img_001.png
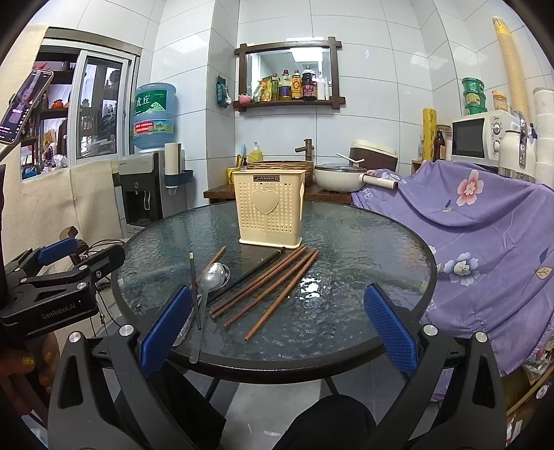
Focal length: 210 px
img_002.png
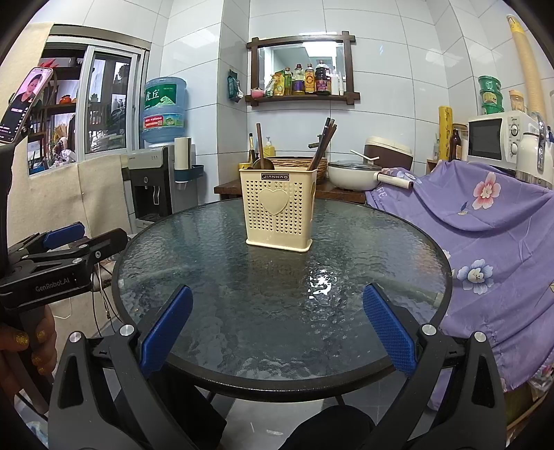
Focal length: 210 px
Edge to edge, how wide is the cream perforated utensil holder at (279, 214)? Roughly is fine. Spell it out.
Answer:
One hundred thirty-six millimetres.
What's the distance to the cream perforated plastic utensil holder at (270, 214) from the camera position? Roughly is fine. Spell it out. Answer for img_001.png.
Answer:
Four hundred twenty-nine millimetres.
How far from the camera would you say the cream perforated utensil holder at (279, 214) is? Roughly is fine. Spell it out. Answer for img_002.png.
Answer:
Four hundred two millimetres.
